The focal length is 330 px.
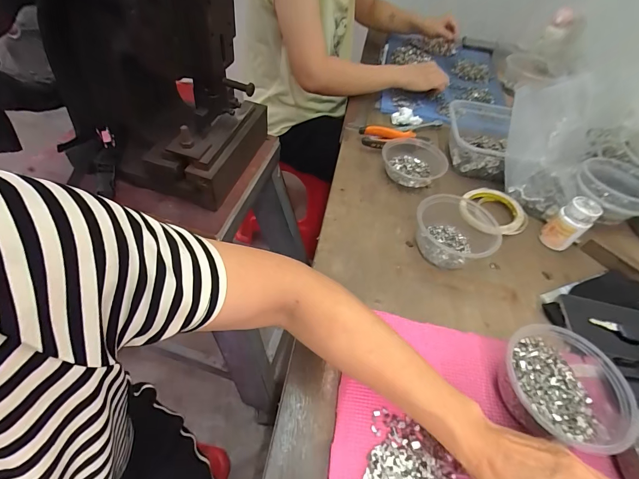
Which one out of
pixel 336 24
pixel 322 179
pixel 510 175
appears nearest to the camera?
pixel 510 175

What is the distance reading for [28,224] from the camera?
0.152 metres

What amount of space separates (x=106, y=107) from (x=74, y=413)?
51.2cm

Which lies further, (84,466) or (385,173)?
(385,173)

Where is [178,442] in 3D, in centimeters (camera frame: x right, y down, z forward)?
(-20.0, 28.6, 48.0)

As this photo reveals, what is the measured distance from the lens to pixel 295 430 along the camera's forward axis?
0.354 meters

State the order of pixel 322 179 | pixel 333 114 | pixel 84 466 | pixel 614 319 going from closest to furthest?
pixel 84 466, pixel 614 319, pixel 333 114, pixel 322 179

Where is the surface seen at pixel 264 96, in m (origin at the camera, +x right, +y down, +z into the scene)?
(-0.152, -0.392, 0.888)

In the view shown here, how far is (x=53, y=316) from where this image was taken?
0.164 meters

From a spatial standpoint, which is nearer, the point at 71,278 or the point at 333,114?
the point at 71,278

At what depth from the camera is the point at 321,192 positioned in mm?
1106

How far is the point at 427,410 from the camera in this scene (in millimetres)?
314

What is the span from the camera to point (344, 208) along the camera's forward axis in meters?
0.559

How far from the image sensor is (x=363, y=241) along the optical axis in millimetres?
518

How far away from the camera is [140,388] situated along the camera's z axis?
484 mm

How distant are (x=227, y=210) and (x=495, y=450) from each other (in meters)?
0.473

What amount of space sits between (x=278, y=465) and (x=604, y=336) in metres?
0.431

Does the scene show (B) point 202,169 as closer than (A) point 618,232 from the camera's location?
Yes

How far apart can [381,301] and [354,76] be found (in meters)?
0.538

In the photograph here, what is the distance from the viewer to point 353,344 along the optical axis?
306 millimetres

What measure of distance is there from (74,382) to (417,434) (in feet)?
1.026

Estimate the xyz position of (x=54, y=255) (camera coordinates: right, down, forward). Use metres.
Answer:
(-0.131, 0.008, 0.159)

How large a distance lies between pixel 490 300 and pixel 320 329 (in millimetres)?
288
